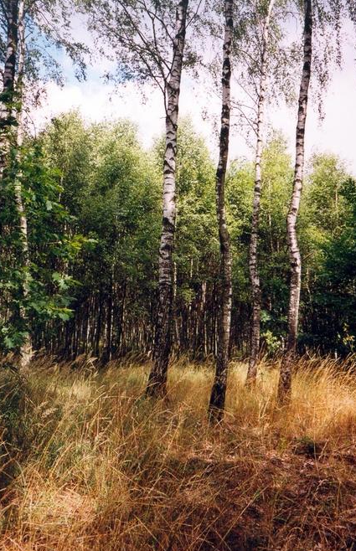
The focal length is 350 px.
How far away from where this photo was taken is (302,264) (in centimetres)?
1821

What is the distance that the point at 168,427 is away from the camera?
395 centimetres

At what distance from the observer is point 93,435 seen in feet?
13.1

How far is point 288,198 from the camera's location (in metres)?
18.0

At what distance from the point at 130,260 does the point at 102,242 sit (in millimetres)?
1301

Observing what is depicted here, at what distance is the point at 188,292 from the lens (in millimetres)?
15841

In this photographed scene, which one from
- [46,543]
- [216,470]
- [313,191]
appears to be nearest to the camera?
[46,543]

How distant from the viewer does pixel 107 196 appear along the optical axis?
48.2ft

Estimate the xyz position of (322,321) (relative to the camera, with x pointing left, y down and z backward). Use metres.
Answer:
(-6.29, 2.01, -15.16)

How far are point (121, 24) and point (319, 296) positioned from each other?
9348mm

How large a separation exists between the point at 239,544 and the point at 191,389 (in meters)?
3.98

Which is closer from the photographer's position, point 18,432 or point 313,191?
point 18,432

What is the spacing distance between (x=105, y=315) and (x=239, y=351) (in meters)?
6.77

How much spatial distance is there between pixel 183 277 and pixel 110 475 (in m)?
14.4

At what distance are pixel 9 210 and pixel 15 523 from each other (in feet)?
10.9

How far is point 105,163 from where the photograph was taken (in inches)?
623

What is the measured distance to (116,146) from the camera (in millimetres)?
16899

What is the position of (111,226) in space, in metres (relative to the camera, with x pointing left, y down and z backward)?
(2.78, -2.06, -14.63)

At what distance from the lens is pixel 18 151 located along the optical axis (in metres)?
4.46

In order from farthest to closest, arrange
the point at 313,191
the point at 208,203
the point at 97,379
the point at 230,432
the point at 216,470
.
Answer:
the point at 313,191
the point at 208,203
the point at 97,379
the point at 230,432
the point at 216,470

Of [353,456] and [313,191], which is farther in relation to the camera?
[313,191]

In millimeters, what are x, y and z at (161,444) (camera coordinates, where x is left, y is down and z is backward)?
(186, 1876, -3895)
